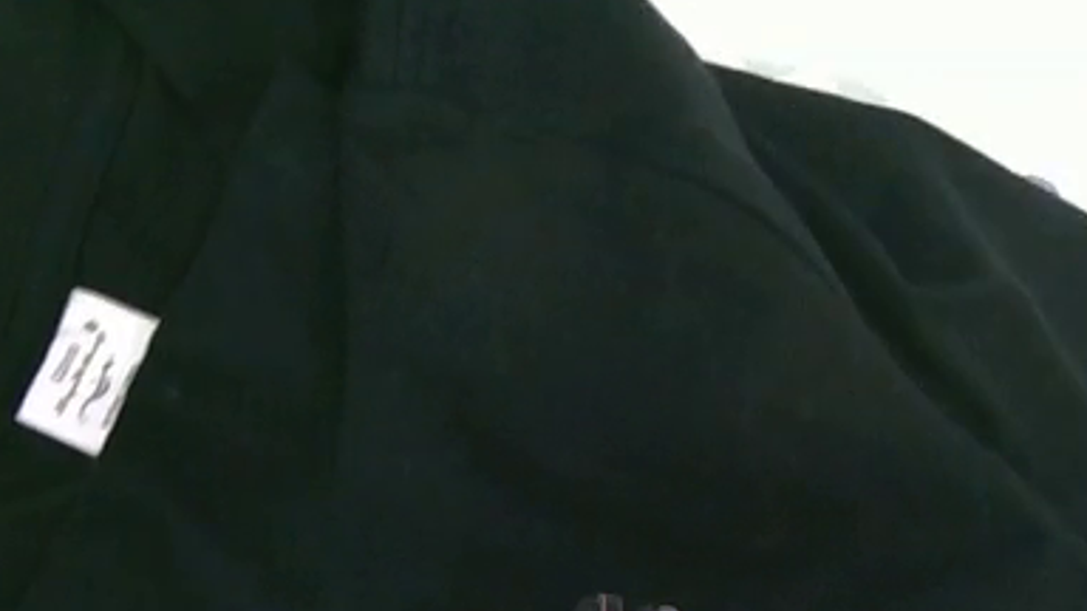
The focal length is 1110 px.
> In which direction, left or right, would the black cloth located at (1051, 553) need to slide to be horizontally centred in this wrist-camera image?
left
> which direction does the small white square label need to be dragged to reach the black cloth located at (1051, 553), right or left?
right
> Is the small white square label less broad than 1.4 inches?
yep
